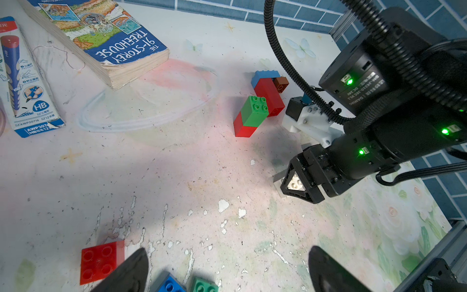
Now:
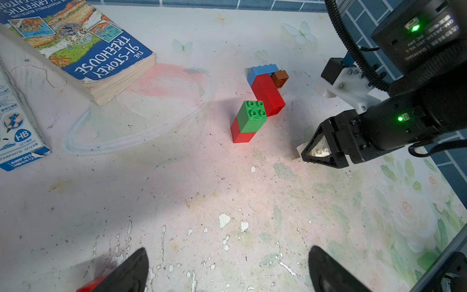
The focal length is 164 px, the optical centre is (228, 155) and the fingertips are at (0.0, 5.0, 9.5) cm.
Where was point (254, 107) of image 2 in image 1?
[258, 102]
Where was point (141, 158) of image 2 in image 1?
[149, 140]
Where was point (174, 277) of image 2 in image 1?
[172, 253]
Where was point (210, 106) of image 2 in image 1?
[215, 101]
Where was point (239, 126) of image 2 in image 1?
[242, 119]
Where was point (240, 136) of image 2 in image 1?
[242, 130]
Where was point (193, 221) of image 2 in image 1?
[194, 203]
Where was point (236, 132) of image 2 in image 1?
[238, 127]
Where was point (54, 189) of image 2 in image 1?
[64, 159]
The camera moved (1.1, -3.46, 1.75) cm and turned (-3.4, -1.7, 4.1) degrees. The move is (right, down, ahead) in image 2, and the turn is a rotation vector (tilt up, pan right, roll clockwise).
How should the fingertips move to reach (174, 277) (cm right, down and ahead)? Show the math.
Match in image 1: (172, 253)
Lens distortion: small
Without the rotation = (172, 253) rotated by (3.4, 1.7, -4.1) degrees = (186, 243)
Disparity in y = 243 - 277 = -34 px
Pixels from centre = 243 - 155 = 88 px
Depth = (focal length * move down - pixels from centre * move ahead) / disparity = (164 * (-3.46) - 88 * 1.75) / (-34) = (-567.44 - 154) / (-34) = -721.44 / (-34) = 21.2 cm
Right of the camera ≈ -7.0 cm
Down from the camera ≈ 14.7 cm
From the fingertips = (right, down, depth) - fingertips = (-7.0, 14.7, 21.2) - (0.0, 5.0, 9.5) = (-7.0, 9.7, 11.7) cm
Would closing now pinch that exact spot? no
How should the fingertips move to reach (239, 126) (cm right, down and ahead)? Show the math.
Match in image 1: (242, 119)
Lens distortion: small, but non-square pixels can throw off triangulation
Depth ≈ 27.8 cm
Right of the camera ≈ 1.9 cm
Down from the camera ≈ -4.7 cm
From the fingertips = (right, down, depth) - fingertips = (1.9, -4.7, 27.8) - (0.0, 5.0, 9.5) = (1.9, -9.7, 18.3) cm
Would closing now pinch that exact spot? no
